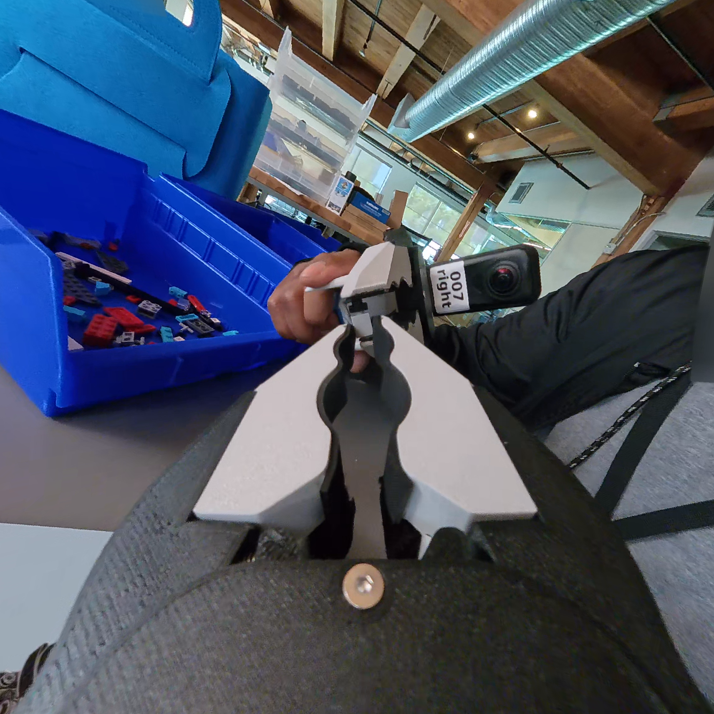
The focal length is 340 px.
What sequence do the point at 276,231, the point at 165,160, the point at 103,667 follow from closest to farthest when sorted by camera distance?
the point at 103,667, the point at 165,160, the point at 276,231

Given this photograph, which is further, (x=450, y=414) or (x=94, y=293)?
(x=94, y=293)

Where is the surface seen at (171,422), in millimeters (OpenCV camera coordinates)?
(-129, 46, 236)

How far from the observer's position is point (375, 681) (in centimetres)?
4.1

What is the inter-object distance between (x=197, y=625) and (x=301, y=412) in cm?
4.7

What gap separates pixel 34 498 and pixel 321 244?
72.0 cm

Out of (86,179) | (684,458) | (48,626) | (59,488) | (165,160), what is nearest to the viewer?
(48,626)

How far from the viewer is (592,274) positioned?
1.273 feet

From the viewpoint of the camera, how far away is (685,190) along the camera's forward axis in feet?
11.963

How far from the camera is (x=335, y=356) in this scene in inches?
4.30

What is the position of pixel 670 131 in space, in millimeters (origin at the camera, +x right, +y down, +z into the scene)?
(3212, -2308, 3401)

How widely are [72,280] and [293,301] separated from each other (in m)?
0.219

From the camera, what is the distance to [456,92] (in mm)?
3554

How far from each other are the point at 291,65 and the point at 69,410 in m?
1.747

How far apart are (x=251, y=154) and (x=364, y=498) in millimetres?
525

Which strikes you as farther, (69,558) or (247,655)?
(69,558)

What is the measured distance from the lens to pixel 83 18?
1.288 ft

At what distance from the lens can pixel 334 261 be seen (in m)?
0.204

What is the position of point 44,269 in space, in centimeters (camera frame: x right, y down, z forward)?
(-13.7, -3.8, 15.1)

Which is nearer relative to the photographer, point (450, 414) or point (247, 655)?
point (247, 655)

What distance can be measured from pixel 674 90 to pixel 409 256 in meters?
5.018

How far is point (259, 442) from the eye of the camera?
7.9 centimetres

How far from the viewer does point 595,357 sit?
13.54 inches
